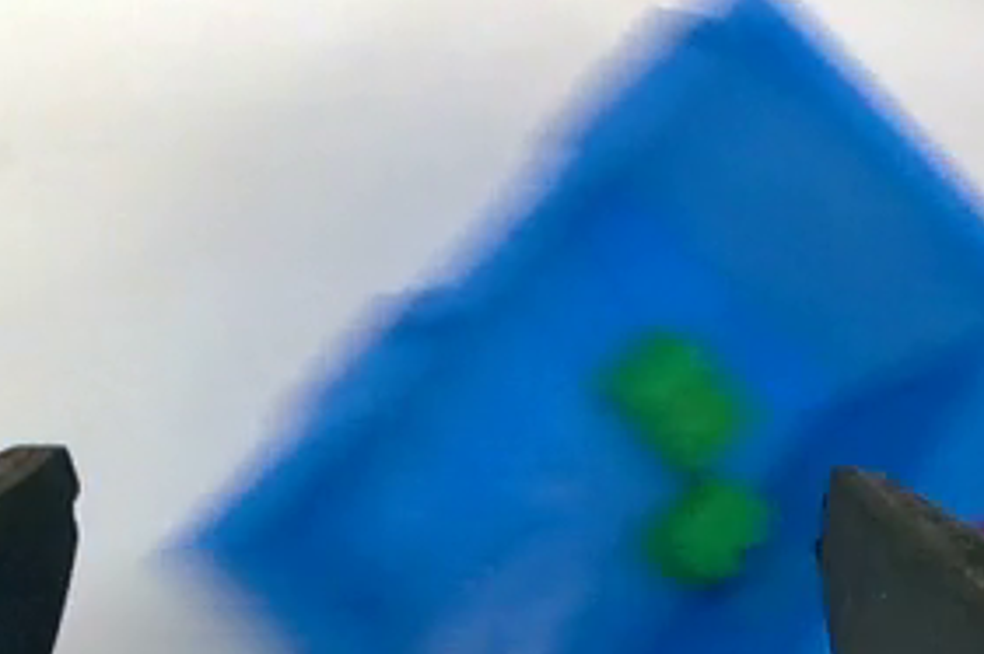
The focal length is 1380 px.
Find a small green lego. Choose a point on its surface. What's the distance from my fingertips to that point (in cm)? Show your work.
Where the fingertips would meet: at (437, 492), depth ≈ 14.9 cm
Small green lego: at (709, 533), depth ≈ 45.9 cm
Forward = object depth - fingertip depth = 45.9 - 14.9 = 31.0 cm
Right of the fingertips ≈ 7.8 cm
Down from the fingertips ≈ 4.8 cm
Total distance = √(forward² + right² + down²) = √(31.0² + 7.8² + 4.8²) = 32.3 cm
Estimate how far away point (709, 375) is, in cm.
47.7
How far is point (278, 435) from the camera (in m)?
0.43
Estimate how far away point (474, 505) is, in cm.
45.2
